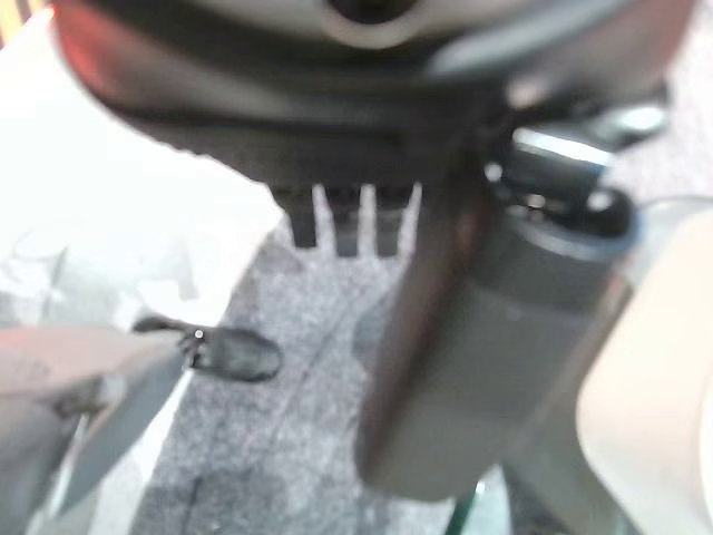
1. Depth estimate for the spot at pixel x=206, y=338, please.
43.7 centimeters
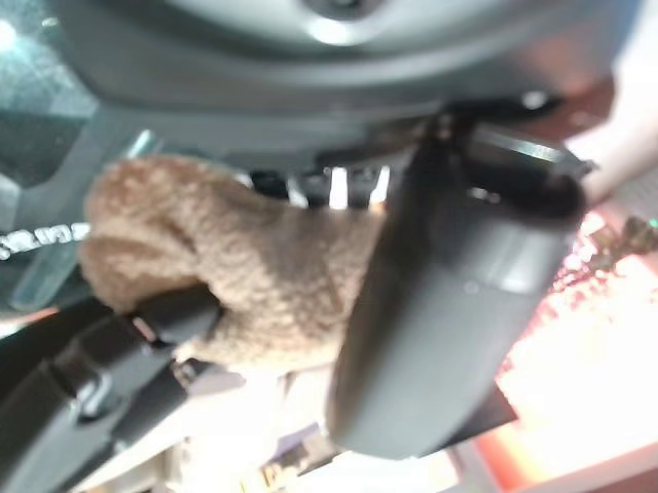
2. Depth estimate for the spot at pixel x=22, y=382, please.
11.0 centimeters
